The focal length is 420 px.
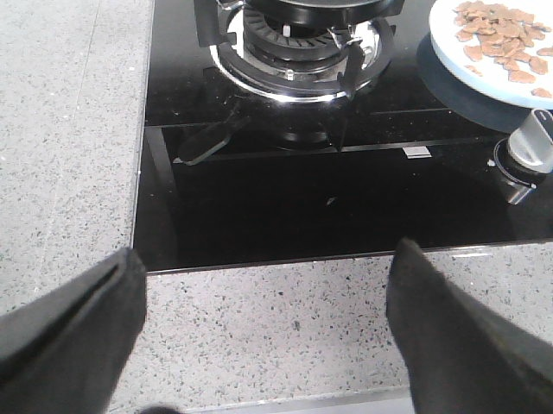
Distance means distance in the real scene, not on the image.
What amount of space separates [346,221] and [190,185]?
0.400 feet

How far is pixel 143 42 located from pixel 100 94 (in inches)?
3.16

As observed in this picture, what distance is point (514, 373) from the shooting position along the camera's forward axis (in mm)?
67

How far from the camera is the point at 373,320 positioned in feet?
0.894

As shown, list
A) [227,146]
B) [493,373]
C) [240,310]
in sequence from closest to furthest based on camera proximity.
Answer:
[493,373] < [240,310] < [227,146]

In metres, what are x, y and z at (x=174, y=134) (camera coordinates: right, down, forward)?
(-0.086, -0.044, 0.356)

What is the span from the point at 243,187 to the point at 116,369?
0.775ft

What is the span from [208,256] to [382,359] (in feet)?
0.423

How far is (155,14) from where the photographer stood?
45.6 cm

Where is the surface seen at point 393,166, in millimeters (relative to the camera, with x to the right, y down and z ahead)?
(94, -17, 343)

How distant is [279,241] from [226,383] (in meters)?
0.097

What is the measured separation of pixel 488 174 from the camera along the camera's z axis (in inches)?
13.41

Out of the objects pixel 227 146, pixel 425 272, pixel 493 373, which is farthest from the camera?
pixel 227 146

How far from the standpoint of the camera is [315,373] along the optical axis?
0.253 m

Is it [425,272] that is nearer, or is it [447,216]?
[425,272]

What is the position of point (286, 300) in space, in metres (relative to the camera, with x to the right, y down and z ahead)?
(0.006, 0.074, 0.278)

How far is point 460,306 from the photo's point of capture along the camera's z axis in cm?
8.3

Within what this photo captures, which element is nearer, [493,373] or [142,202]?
[493,373]

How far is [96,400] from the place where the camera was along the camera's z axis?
0.086 meters

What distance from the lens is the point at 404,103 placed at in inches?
15.19

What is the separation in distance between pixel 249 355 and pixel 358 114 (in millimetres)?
224

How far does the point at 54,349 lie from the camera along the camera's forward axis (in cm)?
7.0

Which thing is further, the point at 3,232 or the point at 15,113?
the point at 15,113
